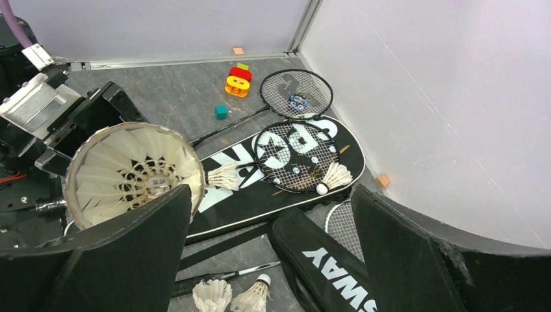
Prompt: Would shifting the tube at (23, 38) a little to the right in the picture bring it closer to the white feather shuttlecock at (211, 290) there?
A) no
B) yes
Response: B) yes

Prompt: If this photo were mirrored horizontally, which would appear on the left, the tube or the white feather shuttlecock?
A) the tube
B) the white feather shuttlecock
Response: B) the white feather shuttlecock

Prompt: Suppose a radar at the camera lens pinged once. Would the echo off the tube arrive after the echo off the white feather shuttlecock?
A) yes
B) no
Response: B) no

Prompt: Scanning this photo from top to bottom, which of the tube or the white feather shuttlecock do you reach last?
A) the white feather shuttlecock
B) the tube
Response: A) the white feather shuttlecock

